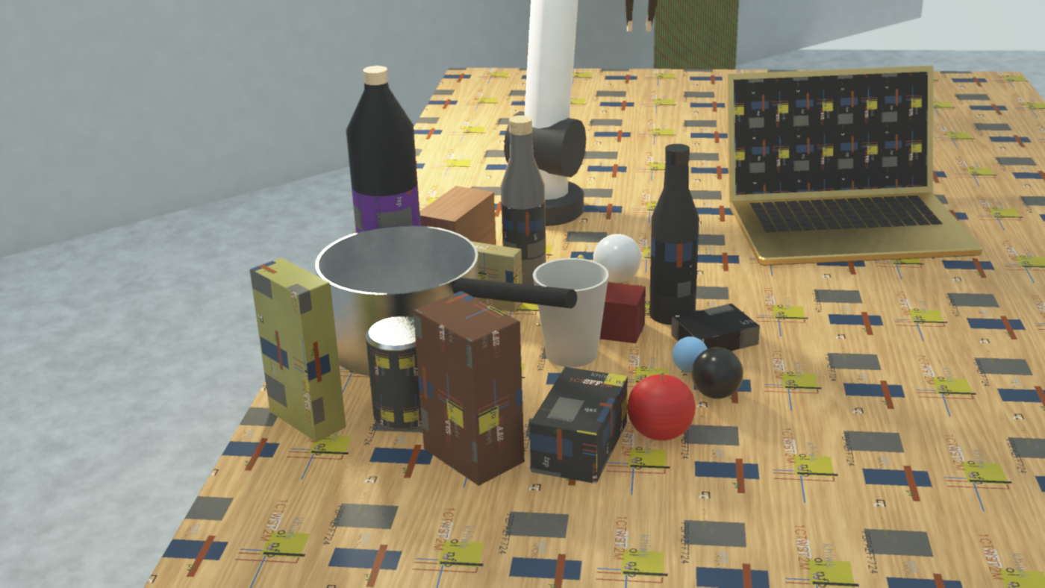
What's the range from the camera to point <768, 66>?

5.59 m

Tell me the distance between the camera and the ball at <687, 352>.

1.45 m

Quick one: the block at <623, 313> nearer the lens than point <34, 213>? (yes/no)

yes

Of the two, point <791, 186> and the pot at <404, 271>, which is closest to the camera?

the pot at <404, 271>

